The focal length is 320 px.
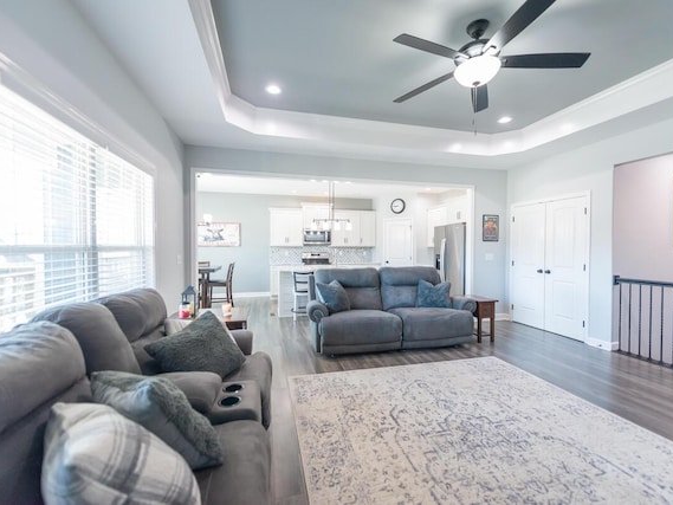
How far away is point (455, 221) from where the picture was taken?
680 centimetres

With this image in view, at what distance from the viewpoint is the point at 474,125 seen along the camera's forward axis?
168 inches

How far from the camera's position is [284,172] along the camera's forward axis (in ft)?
15.0

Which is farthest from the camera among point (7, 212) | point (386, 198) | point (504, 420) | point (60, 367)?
point (386, 198)

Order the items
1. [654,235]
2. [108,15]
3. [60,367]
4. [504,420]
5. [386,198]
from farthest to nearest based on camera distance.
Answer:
[386,198]
[654,235]
[504,420]
[108,15]
[60,367]

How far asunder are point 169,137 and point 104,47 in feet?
4.92

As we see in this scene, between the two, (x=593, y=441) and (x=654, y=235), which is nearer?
(x=593, y=441)

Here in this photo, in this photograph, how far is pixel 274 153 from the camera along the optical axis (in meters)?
4.53

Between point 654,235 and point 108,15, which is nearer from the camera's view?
point 108,15

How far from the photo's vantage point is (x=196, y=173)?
4309mm

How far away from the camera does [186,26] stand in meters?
1.93

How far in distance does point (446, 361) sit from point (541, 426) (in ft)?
4.38

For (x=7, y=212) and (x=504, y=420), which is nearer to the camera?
(x=7, y=212)

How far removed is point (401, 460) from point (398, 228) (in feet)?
21.3

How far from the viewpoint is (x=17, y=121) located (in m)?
1.40

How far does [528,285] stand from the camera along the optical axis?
5.14 metres

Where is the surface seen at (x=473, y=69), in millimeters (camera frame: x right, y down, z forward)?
(959, -1281, 2206)

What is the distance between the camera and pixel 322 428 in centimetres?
219

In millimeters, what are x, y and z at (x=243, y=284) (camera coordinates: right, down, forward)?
(-2427, 828, 8208)

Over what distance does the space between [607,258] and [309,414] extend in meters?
4.16

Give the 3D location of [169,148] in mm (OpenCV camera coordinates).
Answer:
(-1889, -1181, 3575)

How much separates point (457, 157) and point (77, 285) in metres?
4.72

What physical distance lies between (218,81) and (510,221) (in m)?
5.01
